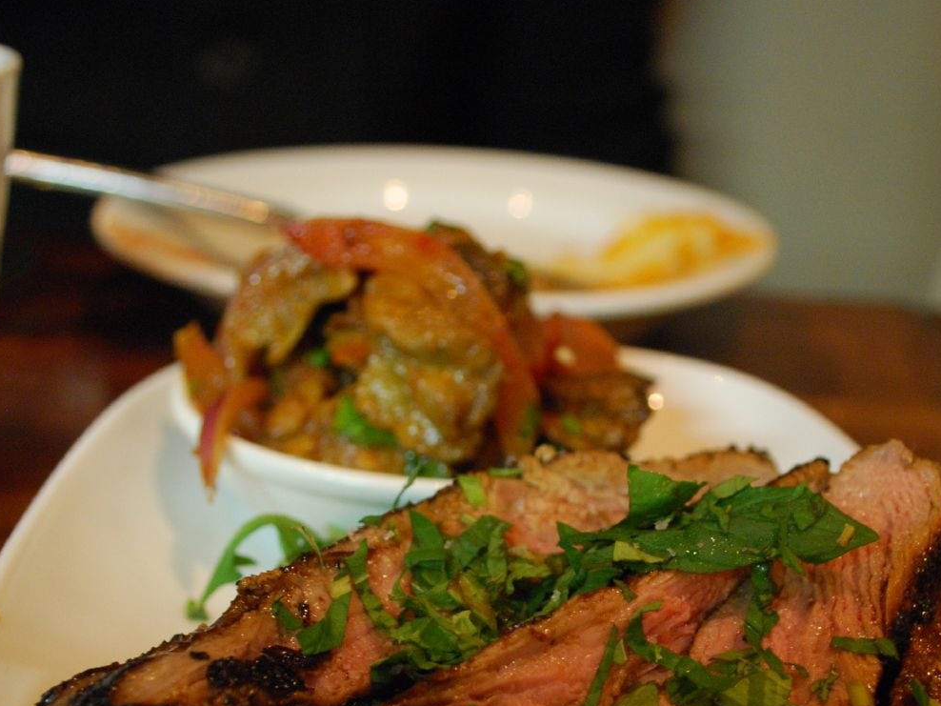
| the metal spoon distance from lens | 0.410 metres |
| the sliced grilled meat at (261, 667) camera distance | 0.221 metres |
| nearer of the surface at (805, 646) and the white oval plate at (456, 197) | The surface at (805, 646) |
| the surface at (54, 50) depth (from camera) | 0.650 metres |
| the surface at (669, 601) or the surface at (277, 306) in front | The surface at (669, 601) |
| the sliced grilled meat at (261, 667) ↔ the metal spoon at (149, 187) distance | 0.236 metres |
